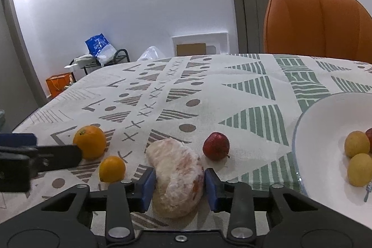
**checking depth order, the bigger orange at [90, 143] or the white plate at [315, 117] nearer the camera?**
the white plate

**Give your best guess for how wide the red fruit at [216, 146] is. I need it in cm.**
about 2.4 cm

